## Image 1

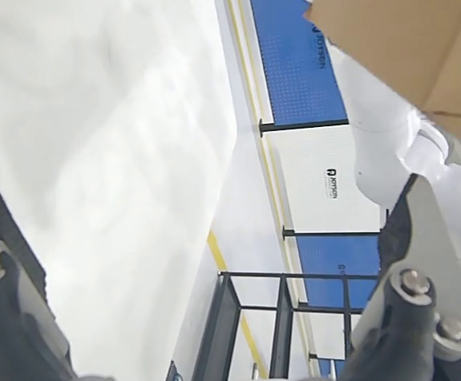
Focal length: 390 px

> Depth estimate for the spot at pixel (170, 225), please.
approx. 16.3 in
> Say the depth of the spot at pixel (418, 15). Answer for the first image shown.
approx. 5.0 in
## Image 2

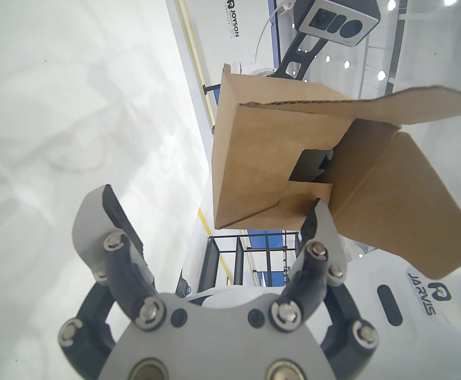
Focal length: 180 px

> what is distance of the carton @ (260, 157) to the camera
approx. 3.5 in
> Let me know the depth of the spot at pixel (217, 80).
approx. 105.6 in
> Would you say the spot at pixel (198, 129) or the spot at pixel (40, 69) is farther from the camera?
the spot at pixel (198, 129)
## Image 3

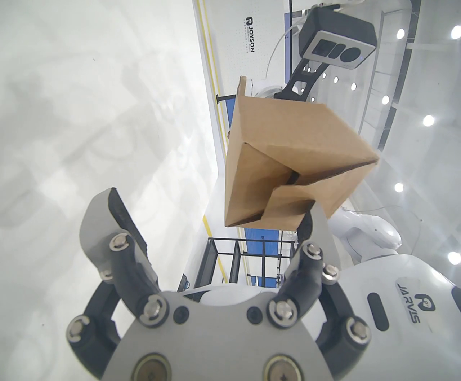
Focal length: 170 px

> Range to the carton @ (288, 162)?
approx. 3.8 in
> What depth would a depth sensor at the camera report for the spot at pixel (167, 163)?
approx. 13.2 in
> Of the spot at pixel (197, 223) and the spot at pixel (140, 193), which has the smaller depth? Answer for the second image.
the spot at pixel (140, 193)
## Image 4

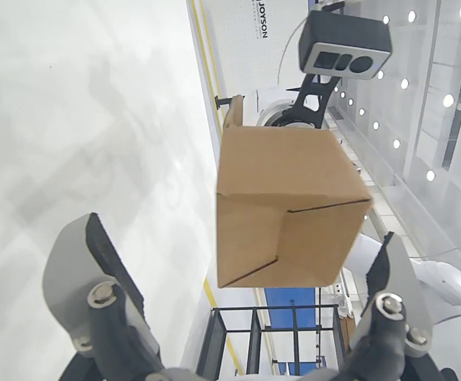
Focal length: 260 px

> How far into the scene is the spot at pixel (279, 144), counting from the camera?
approx. 6.6 in
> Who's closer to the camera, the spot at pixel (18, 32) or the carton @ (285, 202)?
the carton @ (285, 202)
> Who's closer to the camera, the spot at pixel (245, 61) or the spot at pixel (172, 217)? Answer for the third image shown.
the spot at pixel (172, 217)
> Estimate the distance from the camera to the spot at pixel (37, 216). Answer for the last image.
approx. 7.4 in
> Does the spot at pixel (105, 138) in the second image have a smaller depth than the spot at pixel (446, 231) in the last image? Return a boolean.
true
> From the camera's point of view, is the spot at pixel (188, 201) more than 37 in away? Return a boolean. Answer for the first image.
false
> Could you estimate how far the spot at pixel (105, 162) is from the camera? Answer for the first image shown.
approx. 11.5 in
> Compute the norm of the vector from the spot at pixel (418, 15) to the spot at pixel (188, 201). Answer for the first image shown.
approx. 14.5 in
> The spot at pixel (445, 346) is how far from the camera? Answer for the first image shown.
approx. 3.1 in
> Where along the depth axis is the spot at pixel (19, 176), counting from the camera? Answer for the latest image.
approx. 7.1 in
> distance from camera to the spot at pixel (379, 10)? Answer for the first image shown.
approx. 6.0 in
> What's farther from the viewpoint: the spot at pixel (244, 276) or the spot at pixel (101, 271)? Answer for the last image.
the spot at pixel (244, 276)
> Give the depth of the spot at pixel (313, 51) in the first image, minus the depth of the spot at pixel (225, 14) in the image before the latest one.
37.8 in
